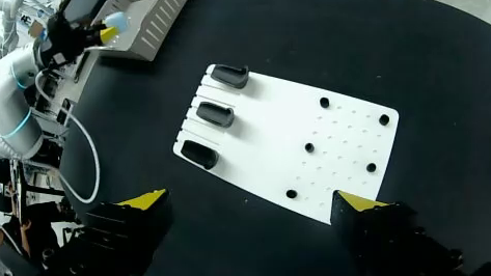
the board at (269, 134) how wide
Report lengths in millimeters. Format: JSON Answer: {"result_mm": 159}
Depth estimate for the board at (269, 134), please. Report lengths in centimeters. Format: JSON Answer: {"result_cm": 28.7}
